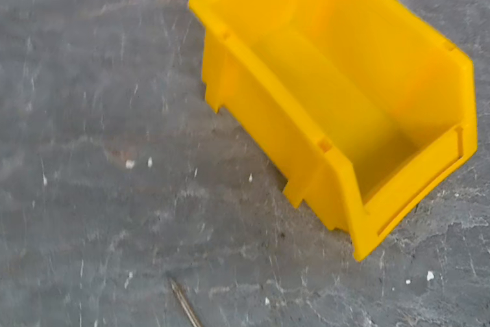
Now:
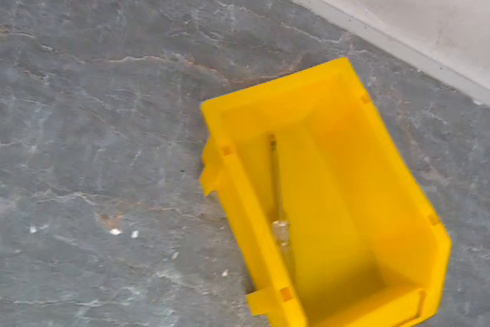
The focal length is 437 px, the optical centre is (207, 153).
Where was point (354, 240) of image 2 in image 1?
[373, 117]
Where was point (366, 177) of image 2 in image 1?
[369, 43]
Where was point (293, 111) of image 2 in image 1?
[280, 6]
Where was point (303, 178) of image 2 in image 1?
[306, 73]
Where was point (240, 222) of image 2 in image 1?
[253, 118]
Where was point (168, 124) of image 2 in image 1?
[159, 56]
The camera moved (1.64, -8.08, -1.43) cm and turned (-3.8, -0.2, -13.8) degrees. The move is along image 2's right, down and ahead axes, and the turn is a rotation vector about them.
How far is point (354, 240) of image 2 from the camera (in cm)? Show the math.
Same point in image 1: (373, 117)
Lens distortion: small, but non-square pixels can throw off triangulation
Depth: about 34.6 cm
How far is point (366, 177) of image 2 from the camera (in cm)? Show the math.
Same point in image 1: (369, 43)
Lens distortion: small, but non-square pixels can throw off triangulation
Depth: about 32.3 cm
